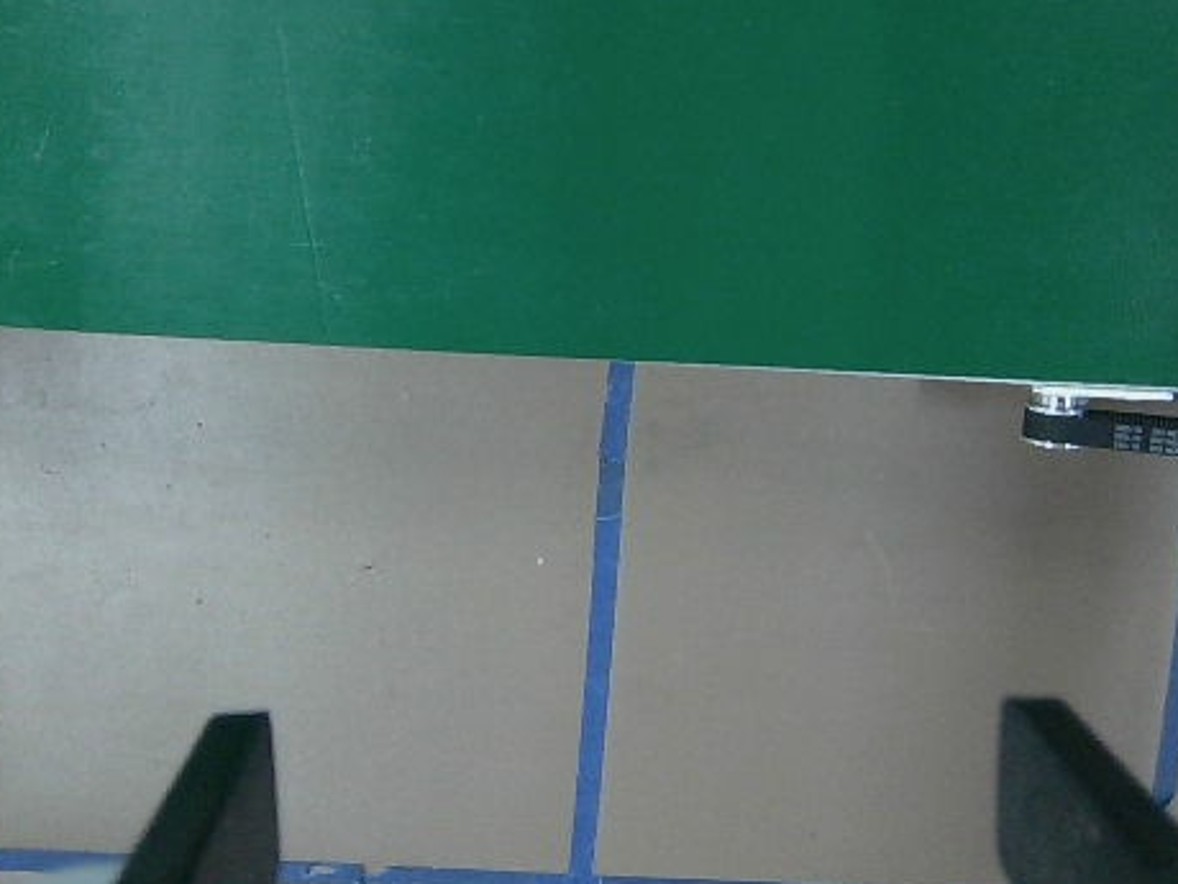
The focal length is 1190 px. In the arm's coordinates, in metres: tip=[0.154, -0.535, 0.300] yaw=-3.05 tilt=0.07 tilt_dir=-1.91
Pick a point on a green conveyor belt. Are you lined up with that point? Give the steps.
Green conveyor belt: pixel (60, 93)
Where the gripper would land: (551, 411)
Offset right in the picture ≈ -0.154 m
Offset up in the picture ≈ 0.116 m
Picture right, in the arm's axes = (cos(yaw), sin(yaw)) = (cos(-3.05), sin(-3.05)) = (-0.996, -0.091)
Picture up, in the arm's axes = (-sin(yaw), cos(yaw)) = (0.091, -0.996)
Move = offset right × picture right + offset up × picture up = -0.154 × (-0.996, -0.091) + 0.116 × (0.091, -0.996) = (0.164, -0.102) m
Goal = tip + move = (0.154, -0.535) + (0.164, -0.102) = (0.318, -0.637) m
Distance to move = √(0.164² + (-0.102)²) = 0.193 m
Lined up (within 0.02 m)? 0.193 ≥ 0.02, so no
